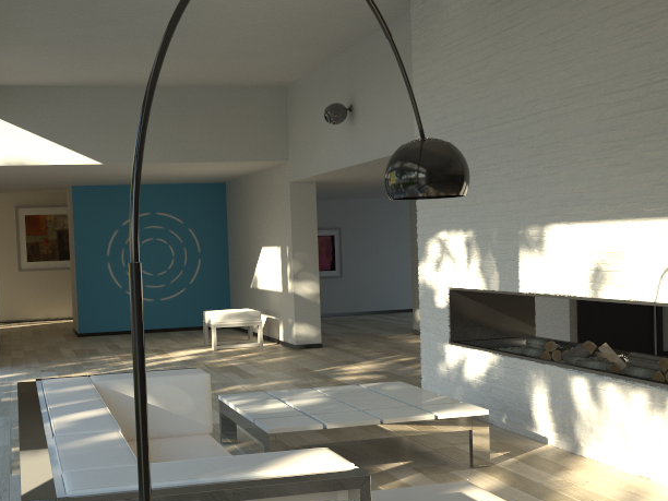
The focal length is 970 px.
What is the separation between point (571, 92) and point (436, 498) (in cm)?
294

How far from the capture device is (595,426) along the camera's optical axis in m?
5.31

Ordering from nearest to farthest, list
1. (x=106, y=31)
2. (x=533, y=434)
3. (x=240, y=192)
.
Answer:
(x=533, y=434)
(x=106, y=31)
(x=240, y=192)

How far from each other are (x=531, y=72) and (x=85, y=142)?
6095mm

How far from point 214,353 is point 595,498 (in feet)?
23.4

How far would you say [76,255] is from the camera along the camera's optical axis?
13.8m

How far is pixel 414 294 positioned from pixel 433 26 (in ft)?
20.1

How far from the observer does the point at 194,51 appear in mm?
9011

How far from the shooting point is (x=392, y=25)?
26.9 feet

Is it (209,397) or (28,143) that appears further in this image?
(28,143)

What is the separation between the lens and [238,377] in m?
9.05

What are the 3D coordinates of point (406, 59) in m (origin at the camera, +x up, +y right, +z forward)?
(1.54, 0.58, 7.95)

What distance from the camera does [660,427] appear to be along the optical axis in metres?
4.78

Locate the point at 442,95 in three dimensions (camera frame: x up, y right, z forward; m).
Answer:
(1.09, 0.76, 6.98)

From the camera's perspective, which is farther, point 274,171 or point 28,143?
point 274,171

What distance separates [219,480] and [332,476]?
28 centimetres

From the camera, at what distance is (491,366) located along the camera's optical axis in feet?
21.0

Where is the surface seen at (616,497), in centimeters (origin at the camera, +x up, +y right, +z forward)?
(-115, 131, 457)

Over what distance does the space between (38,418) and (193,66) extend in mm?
6798

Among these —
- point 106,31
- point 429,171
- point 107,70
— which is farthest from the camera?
point 107,70

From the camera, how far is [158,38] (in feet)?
27.5

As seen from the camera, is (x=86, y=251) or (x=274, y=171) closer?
(x=274, y=171)

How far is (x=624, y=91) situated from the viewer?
4.99 m
